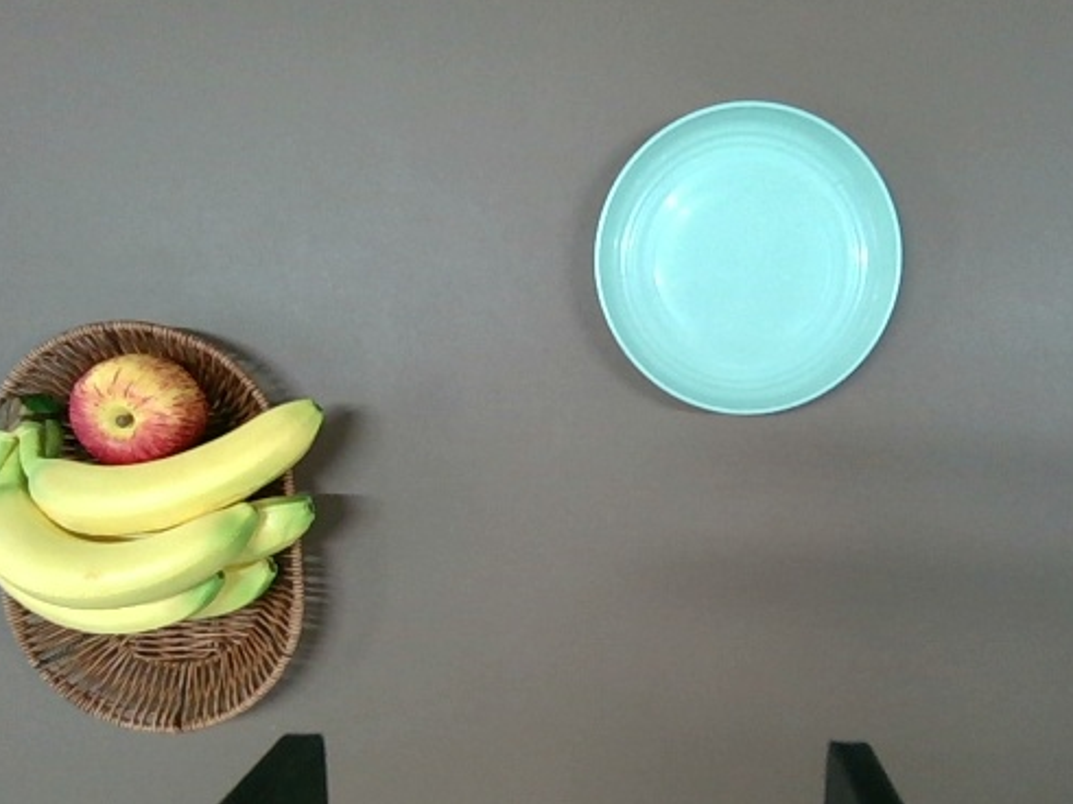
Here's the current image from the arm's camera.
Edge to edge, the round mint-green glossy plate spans 7.8 inches.
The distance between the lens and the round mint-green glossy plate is 22.2 inches.
